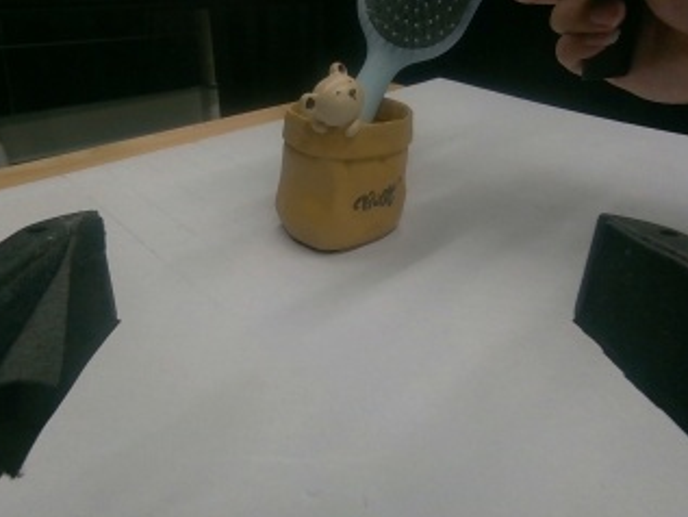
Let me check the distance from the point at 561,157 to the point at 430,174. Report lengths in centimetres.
About 20.1 cm.
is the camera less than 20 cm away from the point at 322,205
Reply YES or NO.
NO.
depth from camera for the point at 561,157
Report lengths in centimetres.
Estimated at 63.6 cm.
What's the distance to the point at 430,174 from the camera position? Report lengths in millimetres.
It's 563 mm away.
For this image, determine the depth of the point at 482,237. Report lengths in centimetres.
Maybe 45.4 cm.
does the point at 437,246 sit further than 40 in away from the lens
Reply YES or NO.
NO.
